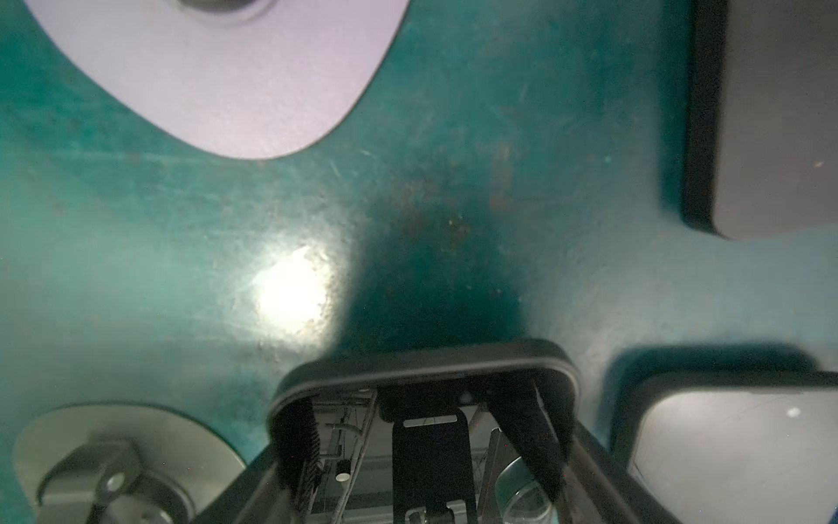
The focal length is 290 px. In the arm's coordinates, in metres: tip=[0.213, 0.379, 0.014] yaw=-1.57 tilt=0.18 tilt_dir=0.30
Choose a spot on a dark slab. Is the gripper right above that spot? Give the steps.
Dark slab: at (771, 114)
Where the gripper would land: (426, 422)
Gap right in the image ~ 0.075 m
Gap up in the image ~ 0.084 m
Image right, in the arm's axes = (cos(yaw), sin(yaw)) = (cos(-1.57), sin(-1.57)) = (0.001, -1.000)
Image up, in the arm's axes = (-sin(yaw), cos(yaw)) = (1.000, 0.001)
Move = gap right * image right + gap up * image up = 0.075 * (0.001, -1.000) + 0.084 * (1.000, 0.001) = (0.084, -0.075) m
Target = tip + move = (0.213, 0.379) + (0.084, -0.075) = (0.297, 0.304) m
Distance to move = sqrt(0.084**2 + (-0.075)**2) = 0.113 m
Lined up (within 0.02 m)? 0.113 >= 0.02, so no
